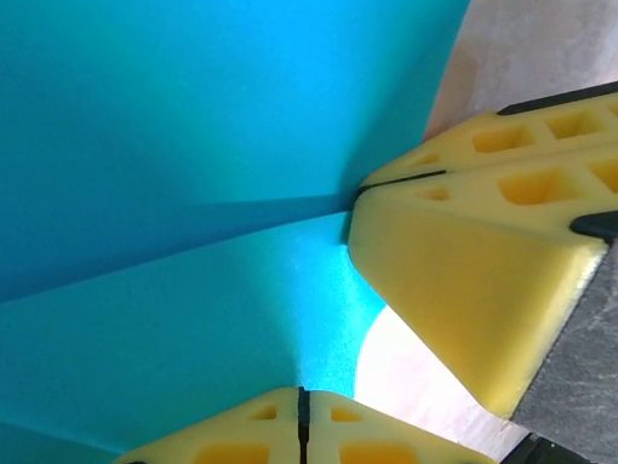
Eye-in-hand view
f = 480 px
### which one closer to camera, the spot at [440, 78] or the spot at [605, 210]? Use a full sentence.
In this photo, of the spot at [440, 78] and the spot at [605, 210], the one closer to the camera is the spot at [605, 210].

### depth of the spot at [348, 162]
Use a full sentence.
In this image, the depth of the spot at [348, 162] is roughly 8.3cm.

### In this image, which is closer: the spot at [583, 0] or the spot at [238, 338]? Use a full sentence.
In the depth comparison of the spot at [583, 0] and the spot at [238, 338], the closer one is the spot at [238, 338].

